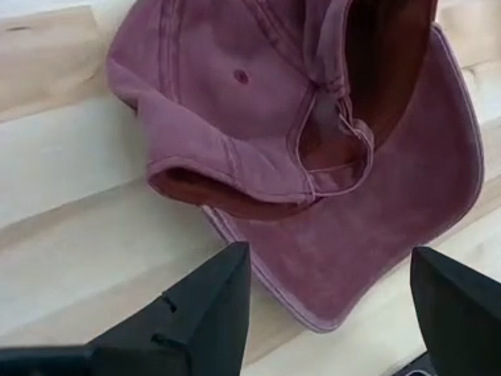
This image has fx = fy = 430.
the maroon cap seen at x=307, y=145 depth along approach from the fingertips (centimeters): 16
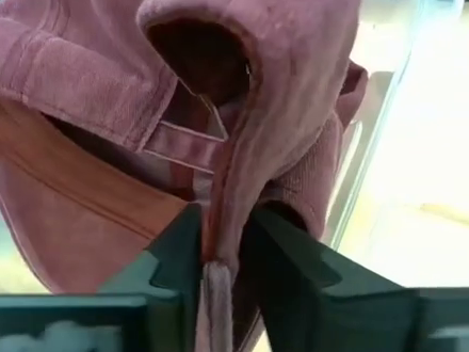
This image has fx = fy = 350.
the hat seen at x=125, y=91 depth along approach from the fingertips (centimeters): 4
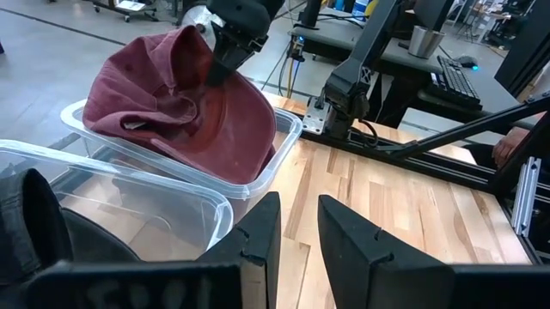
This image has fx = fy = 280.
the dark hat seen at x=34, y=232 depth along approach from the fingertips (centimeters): 11
